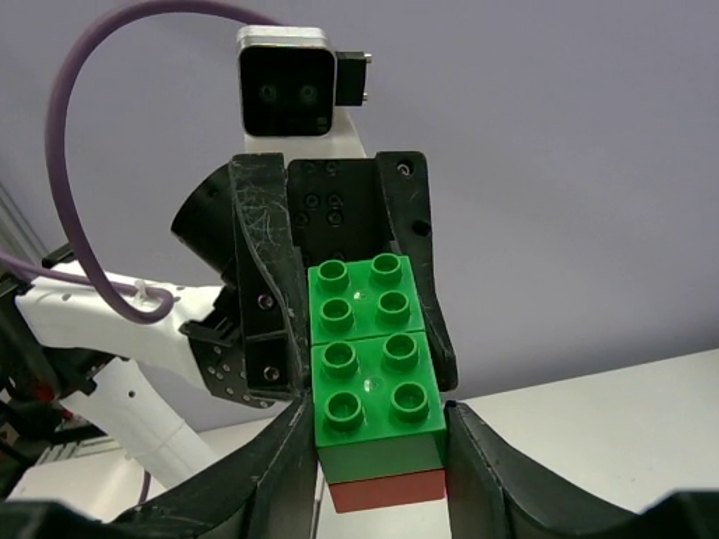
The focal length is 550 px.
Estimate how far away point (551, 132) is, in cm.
63.9
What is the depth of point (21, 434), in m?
2.373
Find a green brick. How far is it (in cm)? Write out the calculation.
Location: (360, 300)
Edge pixels: (310, 304), (415, 291)
Size in pixels = √((415 - 310)² + (304 - 291)²) = 106 px
Real size ≈ 3.1 cm
Depth = focal length · real size / size in pixels = 550 · 3.1 / 106 = 16.1 cm
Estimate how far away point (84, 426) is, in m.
1.073
